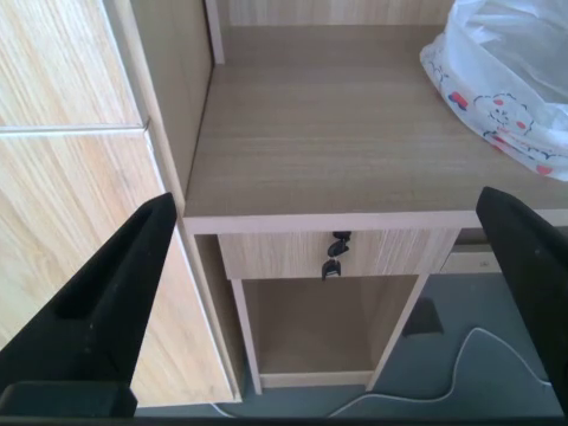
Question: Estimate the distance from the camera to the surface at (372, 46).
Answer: Maybe 677 millimeters.

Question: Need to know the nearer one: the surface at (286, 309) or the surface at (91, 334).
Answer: Closer: the surface at (91, 334)

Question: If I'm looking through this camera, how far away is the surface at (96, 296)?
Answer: 90 millimeters.

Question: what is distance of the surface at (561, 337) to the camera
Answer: 87 millimeters from the camera.

